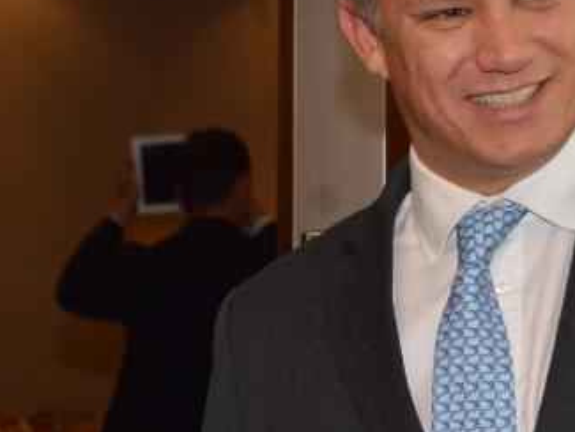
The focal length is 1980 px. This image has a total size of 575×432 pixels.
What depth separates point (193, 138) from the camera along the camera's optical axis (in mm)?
5990

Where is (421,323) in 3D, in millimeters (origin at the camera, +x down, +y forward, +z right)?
(124, 2298, 155)

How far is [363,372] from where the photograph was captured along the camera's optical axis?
226cm

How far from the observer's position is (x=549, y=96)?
7.27ft

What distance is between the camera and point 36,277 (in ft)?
42.4

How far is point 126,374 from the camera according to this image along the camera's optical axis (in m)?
5.74

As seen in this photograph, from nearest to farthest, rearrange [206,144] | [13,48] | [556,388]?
1. [556,388]
2. [206,144]
3. [13,48]

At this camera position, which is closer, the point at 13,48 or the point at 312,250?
the point at 312,250

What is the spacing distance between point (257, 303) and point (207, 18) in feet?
35.5

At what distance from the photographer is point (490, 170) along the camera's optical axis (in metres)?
2.26

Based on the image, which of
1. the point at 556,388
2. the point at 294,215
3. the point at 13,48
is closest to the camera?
the point at 556,388

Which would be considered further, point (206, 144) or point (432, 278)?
point (206, 144)

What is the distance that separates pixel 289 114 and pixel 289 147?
0.07 m

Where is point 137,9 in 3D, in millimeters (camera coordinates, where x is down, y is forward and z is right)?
(-1360, 13089, -993)

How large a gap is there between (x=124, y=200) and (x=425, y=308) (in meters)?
4.30

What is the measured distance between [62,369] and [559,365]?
1088 centimetres

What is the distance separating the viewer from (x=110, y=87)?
1305 centimetres

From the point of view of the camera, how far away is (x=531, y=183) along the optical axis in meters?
2.27

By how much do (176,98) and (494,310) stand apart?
10927 mm

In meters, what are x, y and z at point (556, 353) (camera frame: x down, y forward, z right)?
(0.15, 2.14, 0.29)

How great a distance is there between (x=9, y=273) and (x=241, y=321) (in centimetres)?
1064

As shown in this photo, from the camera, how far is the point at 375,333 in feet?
7.46

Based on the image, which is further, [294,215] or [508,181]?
[294,215]
